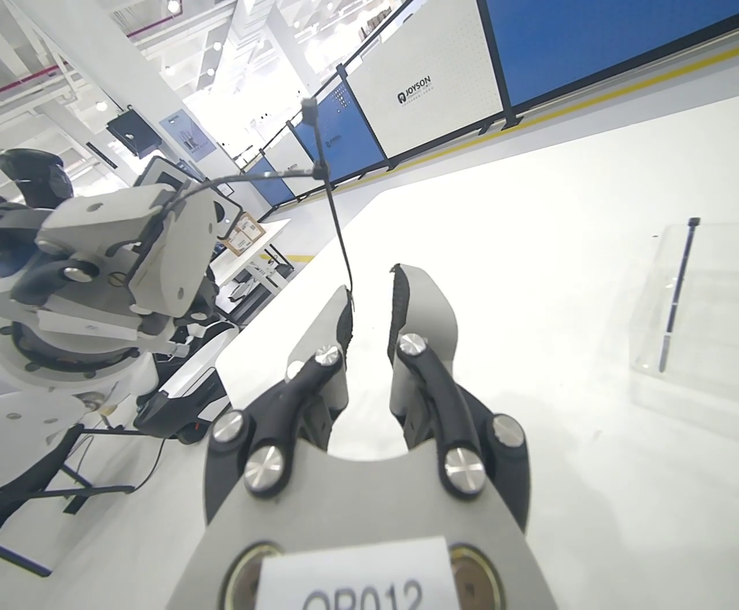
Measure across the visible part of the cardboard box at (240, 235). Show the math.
True size ~ 25.2 cm
Endpoints: (228, 248), (256, 220)
Size in pixels = sqrt((256 - 228)**2 + (248 - 220)**2) = 40 px
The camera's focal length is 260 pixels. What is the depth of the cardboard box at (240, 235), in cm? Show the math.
Depth = focal length * true size / size in pixels = 260 * 25.2 / 40 = 163.8 cm
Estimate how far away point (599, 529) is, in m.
0.128
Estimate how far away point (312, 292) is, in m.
0.485
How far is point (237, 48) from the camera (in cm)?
394.9
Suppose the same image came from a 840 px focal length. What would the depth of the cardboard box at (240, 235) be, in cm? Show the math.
Depth = focal length * true size / size in pixels = 840 * 25.2 / 40 = 529.2 cm
